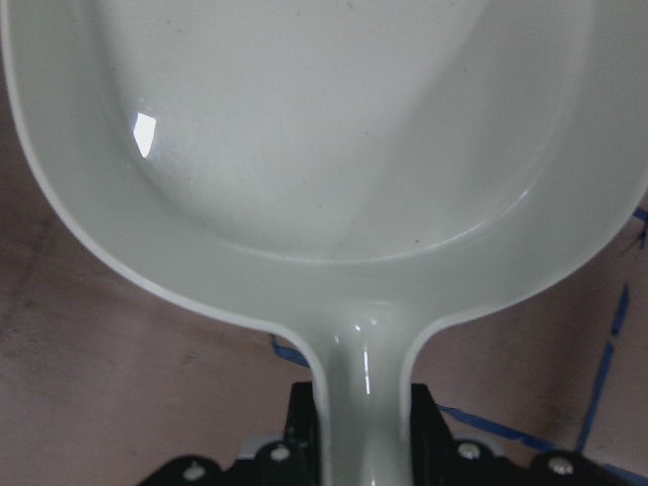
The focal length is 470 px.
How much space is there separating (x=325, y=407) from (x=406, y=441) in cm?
2.3

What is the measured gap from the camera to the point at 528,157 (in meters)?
0.19

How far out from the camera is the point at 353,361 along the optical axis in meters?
0.14

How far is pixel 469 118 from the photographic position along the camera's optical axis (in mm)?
190

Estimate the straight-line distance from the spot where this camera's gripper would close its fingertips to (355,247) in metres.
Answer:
0.06

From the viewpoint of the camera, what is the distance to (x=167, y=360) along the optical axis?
372 millimetres

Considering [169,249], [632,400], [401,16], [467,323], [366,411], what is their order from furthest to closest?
1. [632,400]
2. [467,323]
3. [401,16]
4. [169,249]
5. [366,411]

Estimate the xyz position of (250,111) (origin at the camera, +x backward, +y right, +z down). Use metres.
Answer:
(-0.184, -0.030, -0.051)

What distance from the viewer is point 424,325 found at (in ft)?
0.47

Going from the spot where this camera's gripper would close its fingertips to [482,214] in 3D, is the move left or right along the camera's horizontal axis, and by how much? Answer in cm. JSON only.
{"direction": "right", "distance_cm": 5.1}

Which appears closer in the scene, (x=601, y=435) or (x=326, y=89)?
(x=326, y=89)

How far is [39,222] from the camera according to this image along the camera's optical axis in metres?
0.36

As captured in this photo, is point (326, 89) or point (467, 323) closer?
point (326, 89)

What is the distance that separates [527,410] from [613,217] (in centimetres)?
33.0

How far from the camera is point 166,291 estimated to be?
142 millimetres

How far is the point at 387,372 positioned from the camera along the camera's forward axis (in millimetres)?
135

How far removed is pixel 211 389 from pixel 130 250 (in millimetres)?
257

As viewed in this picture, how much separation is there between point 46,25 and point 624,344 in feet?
1.64

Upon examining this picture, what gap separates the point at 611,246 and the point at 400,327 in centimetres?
38.4

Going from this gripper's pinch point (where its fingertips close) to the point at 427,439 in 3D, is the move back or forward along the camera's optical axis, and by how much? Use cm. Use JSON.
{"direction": "back", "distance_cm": 3.8}

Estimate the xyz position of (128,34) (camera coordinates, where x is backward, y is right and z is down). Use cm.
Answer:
(-17.3, -7.3, -7.7)

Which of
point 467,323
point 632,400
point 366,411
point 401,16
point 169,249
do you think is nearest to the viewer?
point 366,411

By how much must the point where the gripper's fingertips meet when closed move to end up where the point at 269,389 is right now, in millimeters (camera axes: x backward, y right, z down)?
(-225, -58, 62)

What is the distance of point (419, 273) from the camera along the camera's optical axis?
17.4 cm

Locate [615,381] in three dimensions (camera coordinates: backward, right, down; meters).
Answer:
(-0.439, 0.270, 0.129)

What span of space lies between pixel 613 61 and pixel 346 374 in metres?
0.15
